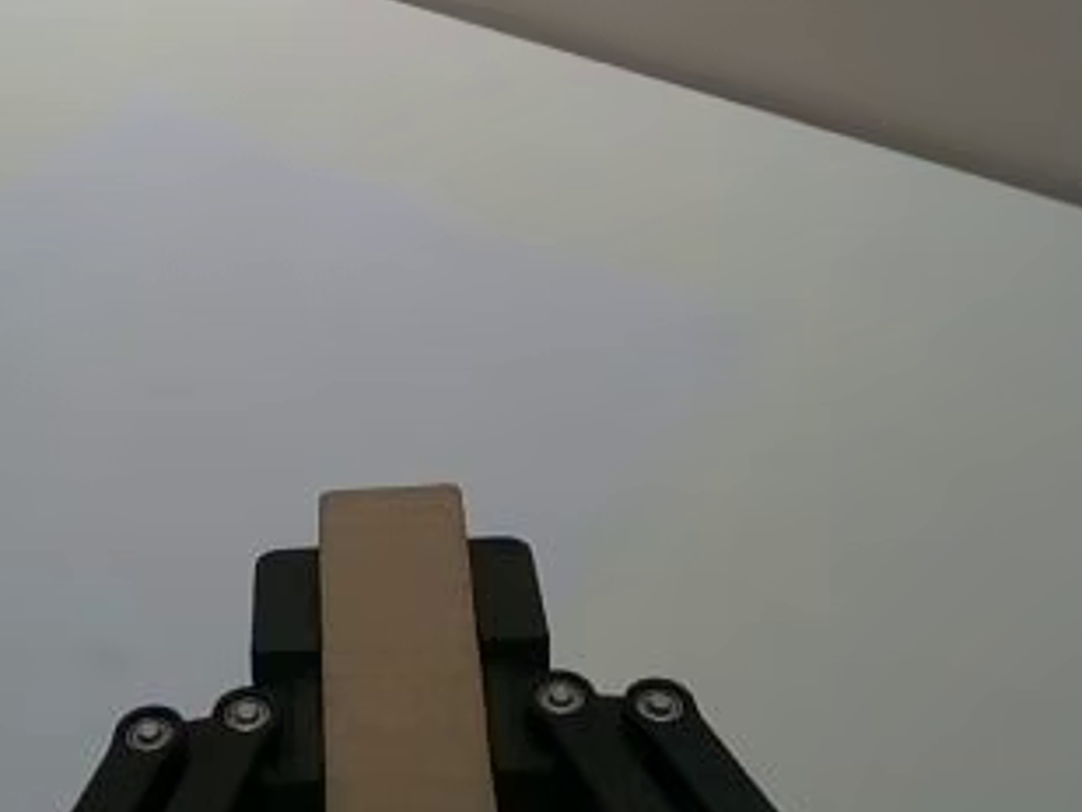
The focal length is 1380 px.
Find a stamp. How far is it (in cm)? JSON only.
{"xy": [397, 670], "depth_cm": 15.1}
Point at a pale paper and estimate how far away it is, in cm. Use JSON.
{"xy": [190, 341], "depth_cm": 35.9}
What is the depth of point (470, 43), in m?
0.498
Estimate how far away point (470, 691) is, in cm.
14.8
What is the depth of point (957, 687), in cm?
28.9
